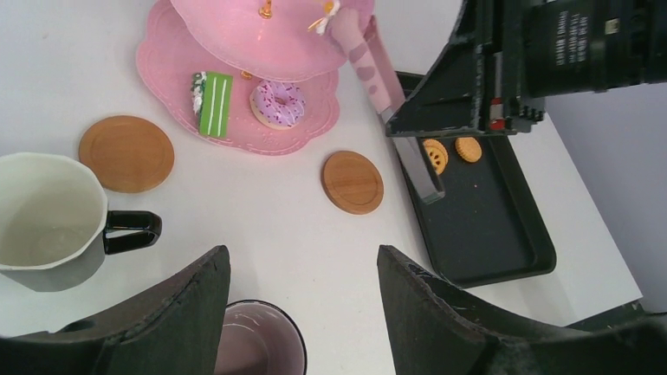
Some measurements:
If the gripper swept sideways toward the green striped pastry, which of its sides, right or left, would the gripper reach first, as seen from the camera?
Answer:
right
To move the green striped pastry closer to the middle of the picture, which way would it have to go, right or left?
Answer:
right
